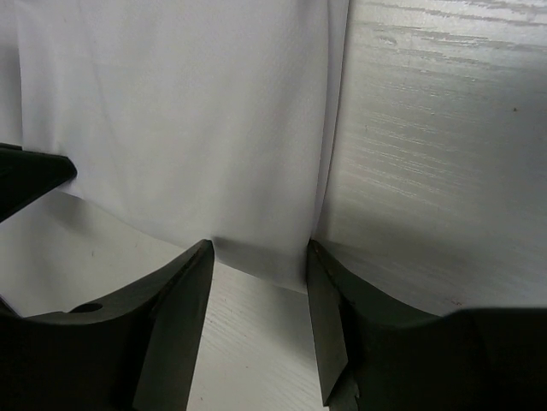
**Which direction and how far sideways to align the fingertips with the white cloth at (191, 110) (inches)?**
1.3 inches left

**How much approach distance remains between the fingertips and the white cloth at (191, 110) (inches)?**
Roughly 2.3 inches

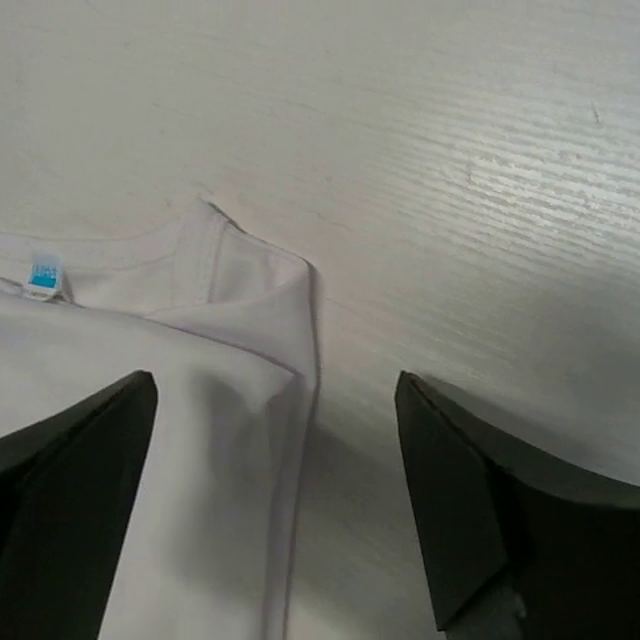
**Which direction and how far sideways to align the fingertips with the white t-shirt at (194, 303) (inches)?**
1.3 inches left

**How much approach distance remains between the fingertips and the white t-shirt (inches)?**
Roughly 2.0 inches

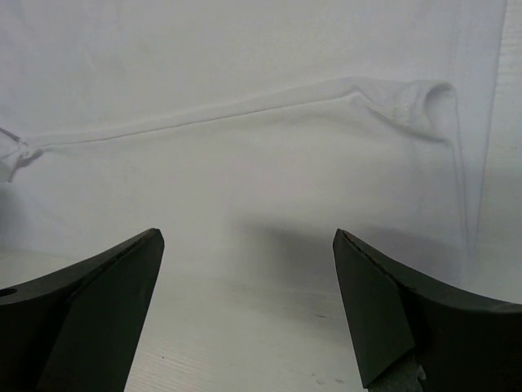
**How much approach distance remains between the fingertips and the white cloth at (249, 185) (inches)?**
Roughly 2.8 inches

